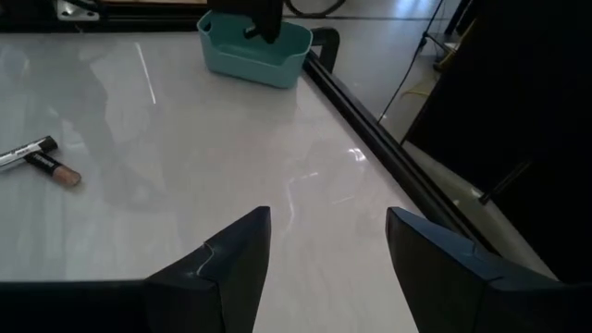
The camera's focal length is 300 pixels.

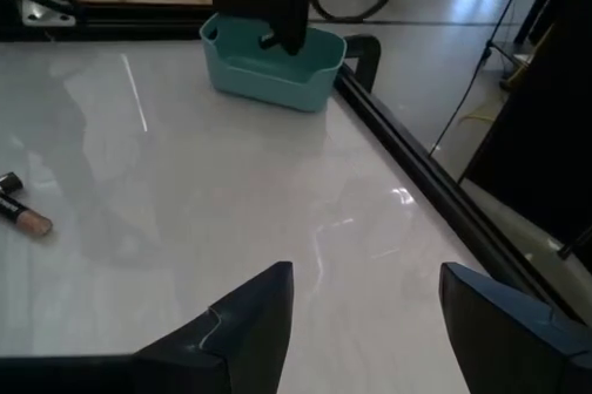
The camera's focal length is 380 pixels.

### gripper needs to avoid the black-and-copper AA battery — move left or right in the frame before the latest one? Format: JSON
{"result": "right"}

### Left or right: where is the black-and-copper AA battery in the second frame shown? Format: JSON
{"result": "left"}

